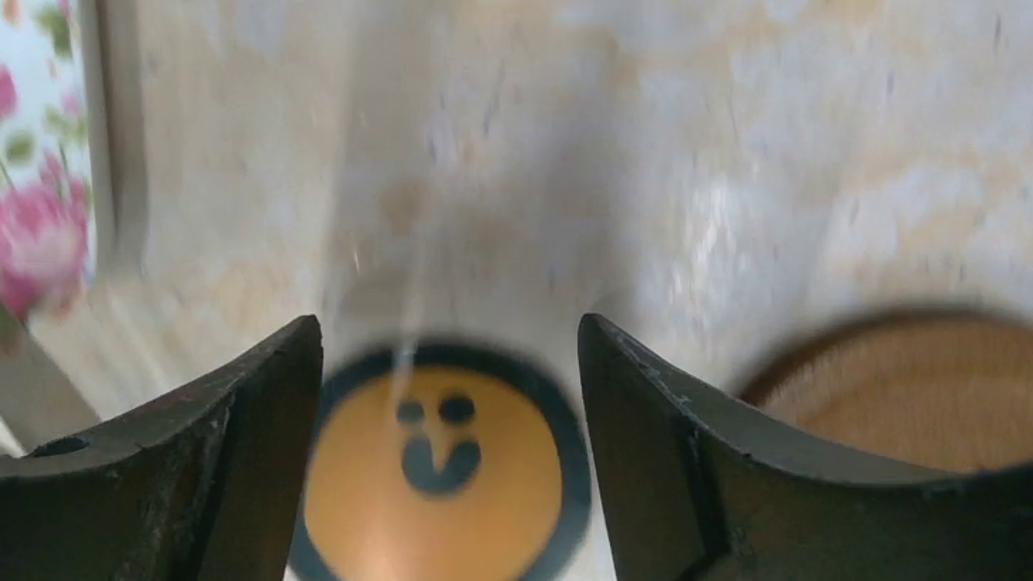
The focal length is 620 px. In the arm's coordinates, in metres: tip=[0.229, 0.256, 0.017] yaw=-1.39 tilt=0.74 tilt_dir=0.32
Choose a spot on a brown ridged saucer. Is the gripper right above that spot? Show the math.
Brown ridged saucer: at (932, 389)
Where the gripper would land: (454, 323)
Offset right in the image ~ 0.110 m
Offset up in the image ~ -0.009 m
Image right, in the arm's axes = (cos(yaw), sin(yaw)) = (cos(-1.39), sin(-1.39)) = (0.180, -0.984)
Image up, in the arm's axes = (-sin(yaw), cos(yaw)) = (0.984, 0.180)
Move = offset right * image right + offset up * image up = 0.110 * (0.180, -0.984) + (-0.009) * (0.984, 0.180) = (0.011, -0.110) m
Goal = tip + move = (0.229, 0.256) + (0.011, -0.110) = (0.240, 0.146) m
Distance to move = sqrt(0.011**2 + (-0.110)**2) = 0.111 m
Lined up (within 0.02 m)? 0.111 >= 0.02, so no
